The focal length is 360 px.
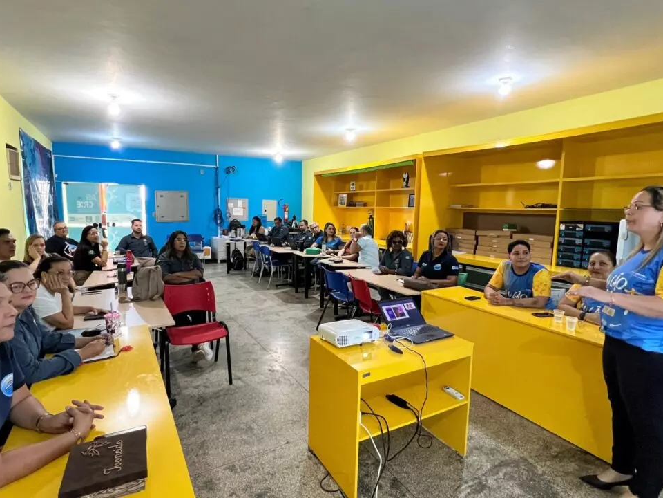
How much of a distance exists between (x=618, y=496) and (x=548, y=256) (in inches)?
127

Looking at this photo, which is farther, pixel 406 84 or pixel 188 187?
pixel 188 187

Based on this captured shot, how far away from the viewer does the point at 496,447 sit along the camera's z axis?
7.89 ft

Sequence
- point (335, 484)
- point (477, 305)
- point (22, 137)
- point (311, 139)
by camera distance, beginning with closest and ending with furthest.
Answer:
point (335, 484)
point (477, 305)
point (22, 137)
point (311, 139)

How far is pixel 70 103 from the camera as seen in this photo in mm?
4466

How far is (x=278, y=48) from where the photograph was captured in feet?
9.48

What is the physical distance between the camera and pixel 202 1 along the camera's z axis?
219cm

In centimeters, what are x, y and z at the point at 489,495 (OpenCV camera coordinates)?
(84, 132, 201)

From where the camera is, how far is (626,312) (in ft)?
5.95

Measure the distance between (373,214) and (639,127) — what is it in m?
4.71

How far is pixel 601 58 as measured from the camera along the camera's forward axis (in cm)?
318

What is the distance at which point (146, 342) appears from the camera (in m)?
2.11

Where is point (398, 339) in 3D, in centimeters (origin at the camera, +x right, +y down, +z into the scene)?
(38, 52, 213)

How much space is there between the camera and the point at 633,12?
2415 millimetres

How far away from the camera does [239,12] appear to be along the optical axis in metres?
2.34

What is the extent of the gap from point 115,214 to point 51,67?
237 inches

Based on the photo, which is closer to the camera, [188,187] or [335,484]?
[335,484]

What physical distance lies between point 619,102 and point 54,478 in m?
5.35

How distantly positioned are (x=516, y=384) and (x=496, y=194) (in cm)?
367

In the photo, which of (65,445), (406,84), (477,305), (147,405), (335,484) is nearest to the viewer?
(65,445)

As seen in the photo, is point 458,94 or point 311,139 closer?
point 458,94

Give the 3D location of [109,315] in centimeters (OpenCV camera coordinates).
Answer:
(-130, 39, 206)

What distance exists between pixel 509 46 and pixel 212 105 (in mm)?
3347
